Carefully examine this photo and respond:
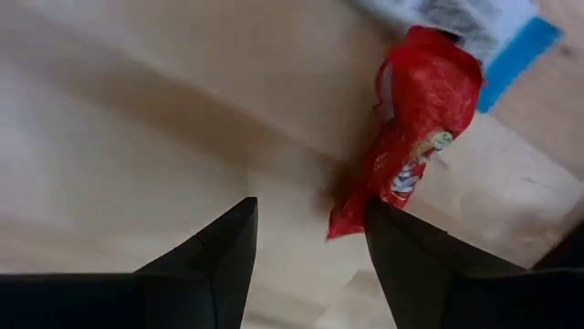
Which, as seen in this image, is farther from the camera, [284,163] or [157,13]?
[284,163]

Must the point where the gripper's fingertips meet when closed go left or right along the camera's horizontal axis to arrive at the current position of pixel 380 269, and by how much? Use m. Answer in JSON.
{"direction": "right", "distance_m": 0.018}

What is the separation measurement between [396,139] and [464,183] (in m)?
0.06

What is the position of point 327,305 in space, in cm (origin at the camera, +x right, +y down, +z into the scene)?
(1.9, 7.3, 15.3)

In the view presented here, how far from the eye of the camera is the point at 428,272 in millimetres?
70

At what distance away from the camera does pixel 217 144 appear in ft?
0.36

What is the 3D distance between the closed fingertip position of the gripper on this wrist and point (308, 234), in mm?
26

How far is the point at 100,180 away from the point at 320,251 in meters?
0.10

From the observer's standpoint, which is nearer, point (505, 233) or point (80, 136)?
point (80, 136)

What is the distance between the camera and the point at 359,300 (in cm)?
15.4

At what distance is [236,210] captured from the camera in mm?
91

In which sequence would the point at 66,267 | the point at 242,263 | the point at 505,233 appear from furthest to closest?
1. the point at 505,233
2. the point at 66,267
3. the point at 242,263

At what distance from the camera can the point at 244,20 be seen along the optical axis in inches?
3.68

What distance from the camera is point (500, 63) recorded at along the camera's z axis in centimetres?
10.2

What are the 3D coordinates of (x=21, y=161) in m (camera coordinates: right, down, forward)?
(-0.093, -0.001, 0.102)

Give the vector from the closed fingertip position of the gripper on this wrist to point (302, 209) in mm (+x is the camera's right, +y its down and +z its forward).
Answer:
(-6, 1, 17)

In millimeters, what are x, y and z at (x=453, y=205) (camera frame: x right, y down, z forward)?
(75, 19, 136)

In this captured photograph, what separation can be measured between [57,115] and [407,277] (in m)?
0.12

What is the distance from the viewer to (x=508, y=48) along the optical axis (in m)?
0.10

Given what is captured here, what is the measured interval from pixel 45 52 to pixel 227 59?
5.5 cm

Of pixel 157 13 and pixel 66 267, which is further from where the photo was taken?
pixel 66 267

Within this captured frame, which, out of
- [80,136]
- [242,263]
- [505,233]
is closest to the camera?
[242,263]

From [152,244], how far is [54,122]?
58 mm

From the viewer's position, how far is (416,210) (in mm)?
134

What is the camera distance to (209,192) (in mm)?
117

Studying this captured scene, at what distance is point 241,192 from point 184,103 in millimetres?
40

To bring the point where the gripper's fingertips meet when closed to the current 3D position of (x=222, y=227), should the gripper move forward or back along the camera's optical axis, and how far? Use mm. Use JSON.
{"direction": "back", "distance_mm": 30}
